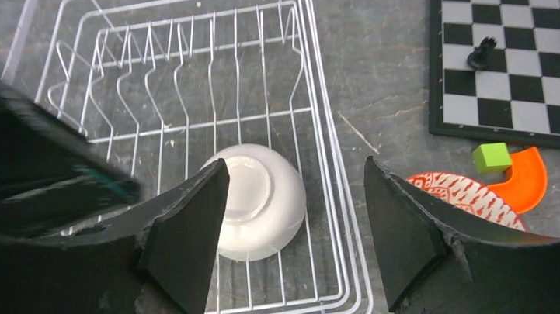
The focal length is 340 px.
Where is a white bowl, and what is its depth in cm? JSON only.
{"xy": [265, 208], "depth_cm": 28.1}
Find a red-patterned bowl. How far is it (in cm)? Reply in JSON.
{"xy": [454, 188], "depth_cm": 29.7}
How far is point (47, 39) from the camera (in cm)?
49.3
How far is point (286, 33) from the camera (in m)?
0.46
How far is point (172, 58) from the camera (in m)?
0.46
